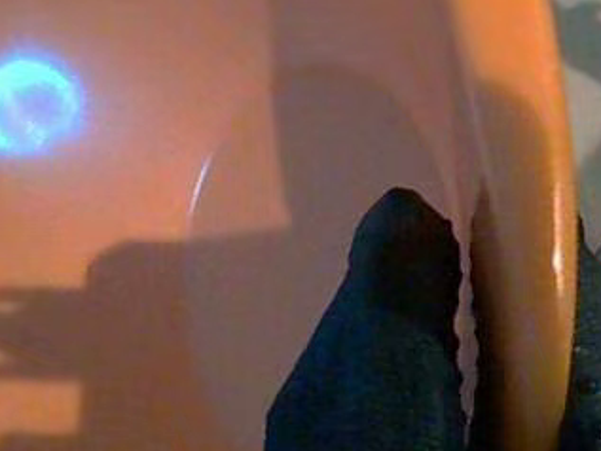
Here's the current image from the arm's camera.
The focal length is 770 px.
**From this vantage point, how far off is the spot at (19, 362)? Measure in cm. Just the number.**
20.5

**What is the distance between the camera and the spot at (175, 359)? Measure in cm. Just the number.**
20.1

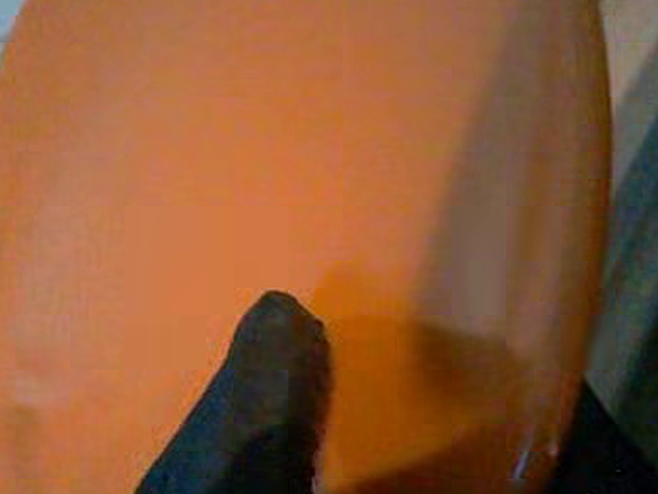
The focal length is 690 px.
**From this vantage point, how far off is the spot at (190, 436)? Measure in cm. Just the number.**
7.0

**What is the distance between the camera and the spot at (345, 227)? Measure in cm. Just the number.**
11.4

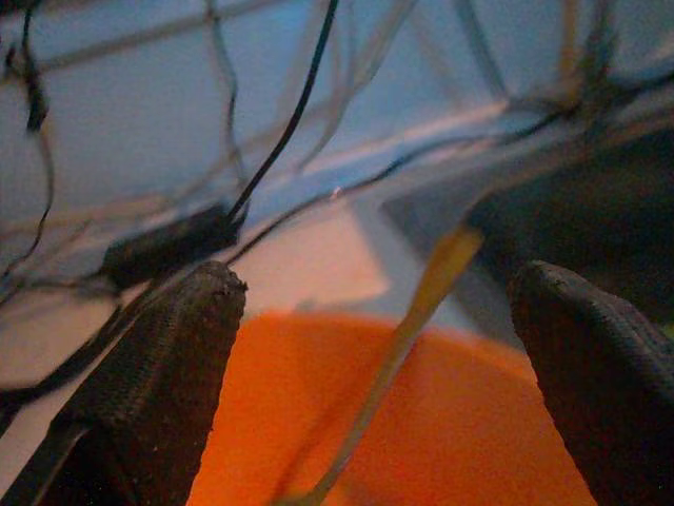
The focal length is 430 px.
**From this vantage point, how far off is the spot at (132, 436)? Measure in cm. Just the number.**
5.9

**What is the distance between the camera and the spot at (447, 161)? Measure in cm. Just the number.**
47.2

